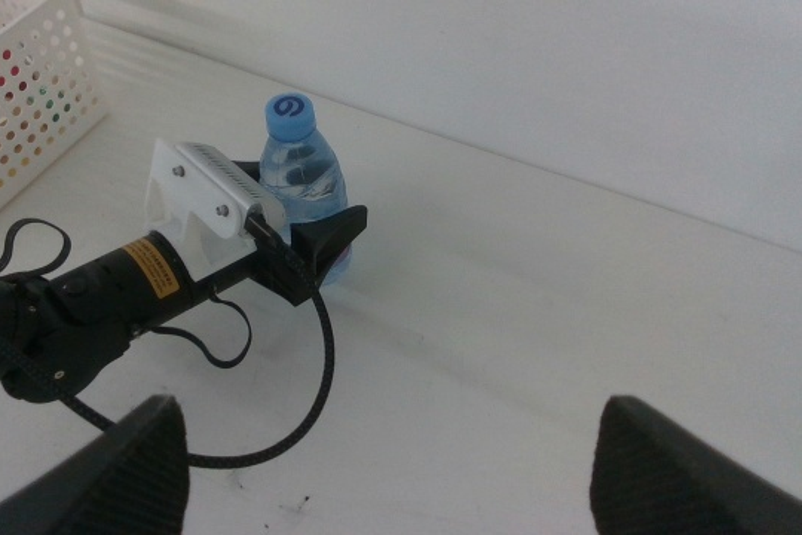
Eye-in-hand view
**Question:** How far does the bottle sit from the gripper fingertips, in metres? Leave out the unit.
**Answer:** 0.341

